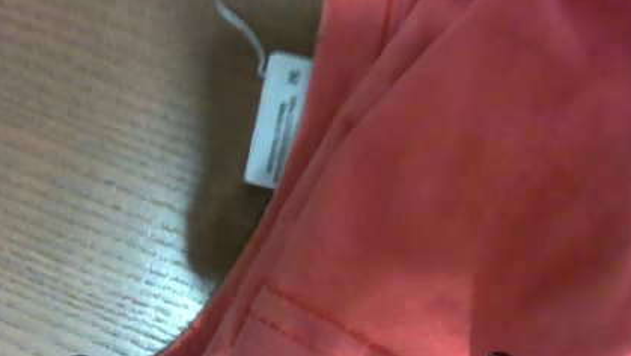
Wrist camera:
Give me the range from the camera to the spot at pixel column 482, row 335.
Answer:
4in
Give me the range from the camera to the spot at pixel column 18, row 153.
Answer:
5in
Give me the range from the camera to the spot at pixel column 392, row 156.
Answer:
4in
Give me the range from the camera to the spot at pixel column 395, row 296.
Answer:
4in
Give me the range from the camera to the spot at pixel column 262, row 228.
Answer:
5in
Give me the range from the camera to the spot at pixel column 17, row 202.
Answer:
5in
